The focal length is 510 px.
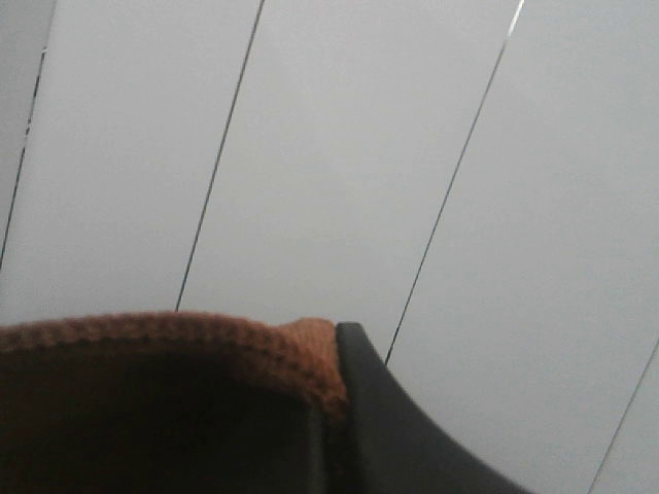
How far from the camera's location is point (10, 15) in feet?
2.101

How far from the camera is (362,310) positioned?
0.730m

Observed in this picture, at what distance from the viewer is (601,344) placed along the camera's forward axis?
732 millimetres

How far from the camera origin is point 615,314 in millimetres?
724

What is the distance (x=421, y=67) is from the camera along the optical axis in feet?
2.154

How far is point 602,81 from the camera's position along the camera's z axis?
660 mm

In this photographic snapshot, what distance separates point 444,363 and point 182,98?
0.511 metres

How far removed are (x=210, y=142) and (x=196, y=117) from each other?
3.6 cm

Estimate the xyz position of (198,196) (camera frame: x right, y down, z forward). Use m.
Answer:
(-0.179, -0.045, 0.702)

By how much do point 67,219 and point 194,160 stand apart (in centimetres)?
19.5

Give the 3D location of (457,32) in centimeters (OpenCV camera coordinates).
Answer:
(16.0, -24.6, 64.8)

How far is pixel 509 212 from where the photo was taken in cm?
69.3

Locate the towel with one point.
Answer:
(175, 333)

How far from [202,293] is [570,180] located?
528mm

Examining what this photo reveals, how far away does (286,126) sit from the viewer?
67.3 cm
